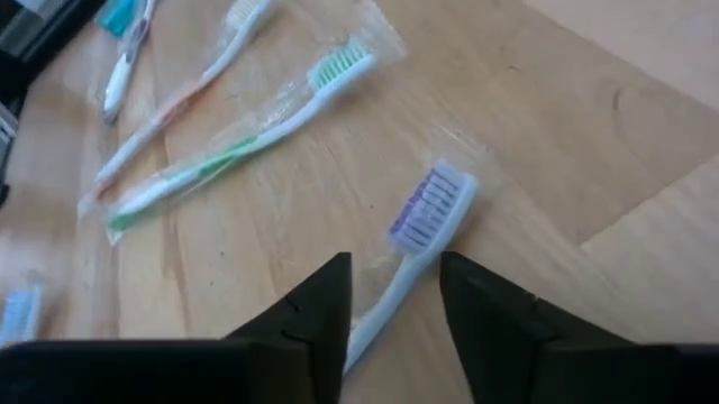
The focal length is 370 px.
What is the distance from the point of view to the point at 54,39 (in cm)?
46.2

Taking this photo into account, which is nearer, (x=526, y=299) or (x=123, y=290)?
(x=526, y=299)

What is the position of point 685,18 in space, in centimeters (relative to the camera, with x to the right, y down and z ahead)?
(9.3, -5.3, 10.2)

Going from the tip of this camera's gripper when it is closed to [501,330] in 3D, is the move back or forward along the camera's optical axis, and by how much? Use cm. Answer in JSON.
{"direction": "back", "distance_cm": 4.0}

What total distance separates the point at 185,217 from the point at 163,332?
0.057 metres

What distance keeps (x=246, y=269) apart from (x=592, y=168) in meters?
0.129

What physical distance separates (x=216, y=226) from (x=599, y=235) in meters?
0.152

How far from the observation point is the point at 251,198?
0.166m

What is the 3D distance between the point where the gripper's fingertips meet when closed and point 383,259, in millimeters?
13

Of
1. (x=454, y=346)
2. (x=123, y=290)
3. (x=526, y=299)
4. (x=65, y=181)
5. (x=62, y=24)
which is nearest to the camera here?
(x=526, y=299)

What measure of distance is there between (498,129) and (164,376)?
0.371 ft

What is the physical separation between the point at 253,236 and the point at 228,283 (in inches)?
0.88

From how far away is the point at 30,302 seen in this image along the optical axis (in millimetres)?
222

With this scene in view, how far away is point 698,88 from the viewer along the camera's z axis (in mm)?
95

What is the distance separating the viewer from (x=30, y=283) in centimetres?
24.6

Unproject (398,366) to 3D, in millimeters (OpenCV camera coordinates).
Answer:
(11, 48, 107)

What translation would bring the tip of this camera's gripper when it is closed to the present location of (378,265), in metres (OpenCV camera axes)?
(-0.005, 0.002, 0.013)

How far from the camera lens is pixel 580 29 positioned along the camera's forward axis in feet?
0.383

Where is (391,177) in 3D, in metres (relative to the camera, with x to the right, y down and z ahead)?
(0.011, -0.009, 0.132)

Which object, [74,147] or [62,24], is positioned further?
[62,24]

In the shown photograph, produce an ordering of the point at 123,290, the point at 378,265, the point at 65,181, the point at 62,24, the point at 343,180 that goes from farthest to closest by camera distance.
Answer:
the point at 62,24 > the point at 65,181 > the point at 123,290 > the point at 343,180 > the point at 378,265

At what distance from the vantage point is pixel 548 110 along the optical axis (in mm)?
112

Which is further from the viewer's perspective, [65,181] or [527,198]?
[65,181]

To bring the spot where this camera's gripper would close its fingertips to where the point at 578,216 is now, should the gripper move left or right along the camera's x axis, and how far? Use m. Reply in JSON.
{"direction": "right", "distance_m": 0.049}

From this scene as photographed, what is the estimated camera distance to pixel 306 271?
0.446ft

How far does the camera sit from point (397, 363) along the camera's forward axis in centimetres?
10.7

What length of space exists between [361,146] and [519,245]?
2.79 inches
